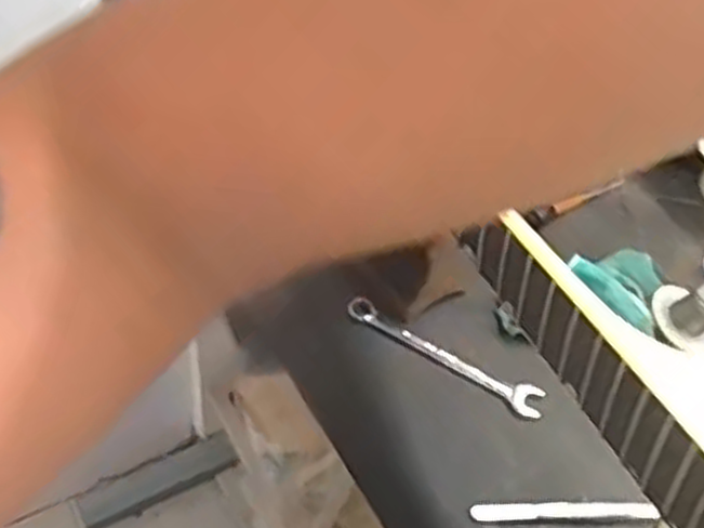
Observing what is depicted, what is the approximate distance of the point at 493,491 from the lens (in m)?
0.509

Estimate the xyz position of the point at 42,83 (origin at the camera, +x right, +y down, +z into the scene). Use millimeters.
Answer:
(-88, -51, 236)

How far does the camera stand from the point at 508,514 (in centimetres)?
50.0

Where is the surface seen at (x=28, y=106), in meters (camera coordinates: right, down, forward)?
(-0.089, -0.043, 0.230)

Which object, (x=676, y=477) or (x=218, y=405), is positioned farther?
(x=218, y=405)

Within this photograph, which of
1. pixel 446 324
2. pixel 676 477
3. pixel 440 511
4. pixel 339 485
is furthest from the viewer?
pixel 339 485

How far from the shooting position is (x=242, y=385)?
3.364 ft

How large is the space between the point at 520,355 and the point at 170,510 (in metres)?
0.841

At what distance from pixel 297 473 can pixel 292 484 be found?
0.046ft

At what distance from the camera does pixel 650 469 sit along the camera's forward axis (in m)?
0.373

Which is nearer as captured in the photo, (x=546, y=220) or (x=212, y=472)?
(x=546, y=220)

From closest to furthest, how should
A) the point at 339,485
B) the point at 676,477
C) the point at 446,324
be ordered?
the point at 676,477
the point at 446,324
the point at 339,485

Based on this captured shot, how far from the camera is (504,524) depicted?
1.630 feet

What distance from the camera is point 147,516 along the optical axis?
1.243m

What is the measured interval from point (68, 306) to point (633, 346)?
25.2cm

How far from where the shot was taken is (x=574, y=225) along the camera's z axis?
25.69 inches

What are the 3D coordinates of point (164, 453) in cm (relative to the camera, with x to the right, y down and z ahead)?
(-29.0, 29.4, 128.4)

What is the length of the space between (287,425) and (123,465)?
0.406 meters

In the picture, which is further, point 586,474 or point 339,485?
point 339,485

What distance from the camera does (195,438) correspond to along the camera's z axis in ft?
4.234

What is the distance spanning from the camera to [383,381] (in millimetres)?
541

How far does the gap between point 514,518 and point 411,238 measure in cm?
30.1

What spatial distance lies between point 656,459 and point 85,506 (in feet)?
3.422
